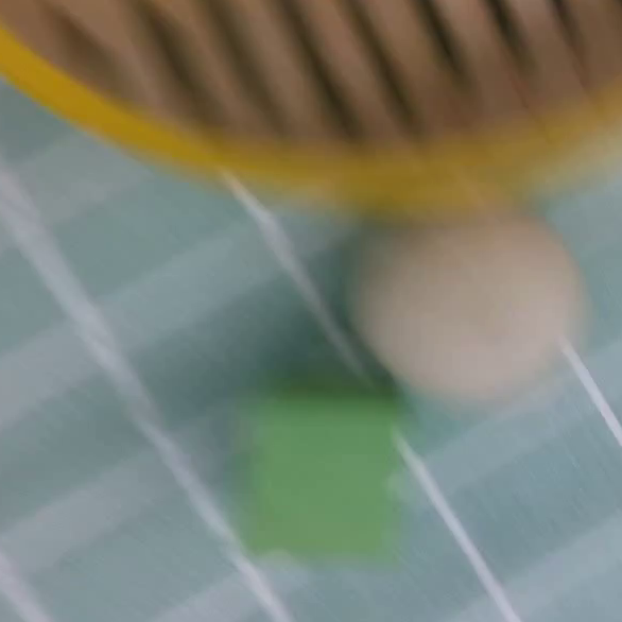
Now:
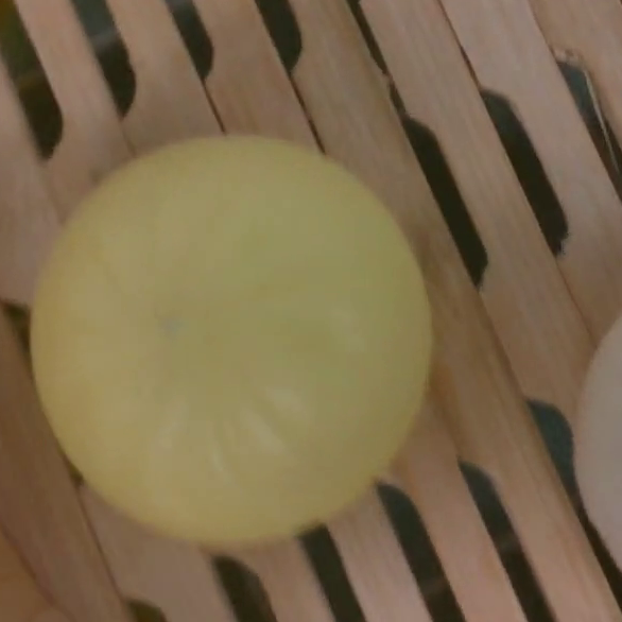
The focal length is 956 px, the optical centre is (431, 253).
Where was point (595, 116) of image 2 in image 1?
out of view
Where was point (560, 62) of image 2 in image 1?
out of view
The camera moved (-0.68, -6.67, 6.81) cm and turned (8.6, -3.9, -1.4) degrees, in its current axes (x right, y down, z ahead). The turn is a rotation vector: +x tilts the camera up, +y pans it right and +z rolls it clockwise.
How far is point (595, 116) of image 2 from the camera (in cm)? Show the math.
In image 1: out of view, so can't triangulate
Estimated depth ≈ 16.0 cm
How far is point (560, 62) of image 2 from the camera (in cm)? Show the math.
In image 1: out of view, so can't triangulate
Estimated depth ≈ 16.1 cm
